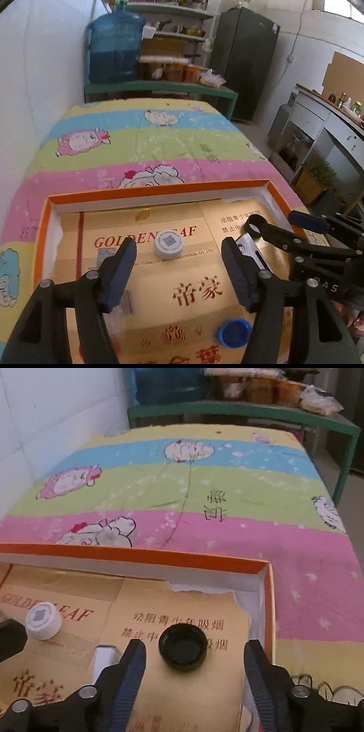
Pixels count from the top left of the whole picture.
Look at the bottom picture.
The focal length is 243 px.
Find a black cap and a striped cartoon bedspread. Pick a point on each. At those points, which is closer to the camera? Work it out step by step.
Black cap: pixel (182, 650), depth ≈ 14.4 cm
Striped cartoon bedspread: pixel (201, 502), depth ≈ 26.2 cm
Depths: 14.4 < 26.2
Closer: black cap
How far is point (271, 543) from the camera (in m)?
0.217
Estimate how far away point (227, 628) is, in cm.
16.0
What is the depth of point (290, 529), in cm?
23.1
